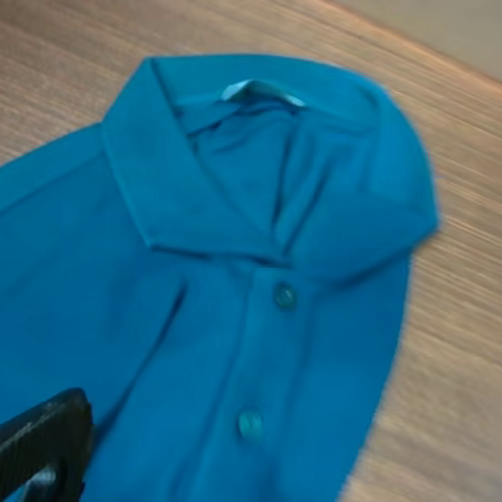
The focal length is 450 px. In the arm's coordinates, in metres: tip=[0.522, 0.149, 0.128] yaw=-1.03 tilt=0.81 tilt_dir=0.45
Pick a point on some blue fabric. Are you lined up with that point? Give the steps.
Blue fabric: at (85, 276)
Going straight down, the gripper lands at: (285, 414)
Gap right in the picture ≈ -0.104 m
Gap up in the picture ≈ 0.065 m
Picture right, in the arm's axes = (cos(yaw), sin(yaw)) = (cos(-1.03), sin(-1.03)) = (0.515, -0.857)
Picture up, in the arm's axes = (-sin(yaw), cos(yaw)) = (0.857, 0.515)
Move = gap right * picture right + gap up * picture up = -0.104 * (0.515, -0.857) + 0.065 * (0.857, 0.515) = (0.002, 0.123) m
Goal = tip + move = (0.522, 0.149) + (0.002, 0.123) = (0.524, 0.272) m
Length of the move = sqrt(0.002^2 + 0.123^2) = 0.123 m
Lined up (within 0.02 m)? 0.123 >= 0.02, so no
